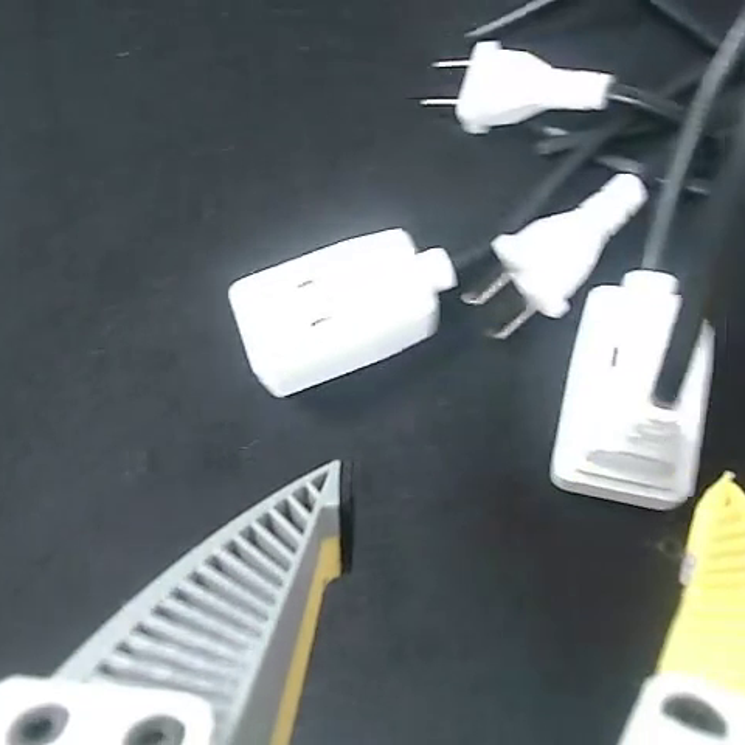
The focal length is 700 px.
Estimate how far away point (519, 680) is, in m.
0.162
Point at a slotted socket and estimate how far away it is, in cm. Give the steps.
Position in the image: (342, 308)
Edge pixels: (242, 345), (453, 267)
Size in pixels = sqrt((453 - 242)^2 + (345 - 267)^2) = 225 px
Physical size ≈ 5.7 cm
Depth = focal length * physical size / size in pixels = 700 * 5.7 / 225 = 17.7 cm
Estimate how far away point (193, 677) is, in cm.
8.0
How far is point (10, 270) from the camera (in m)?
0.218
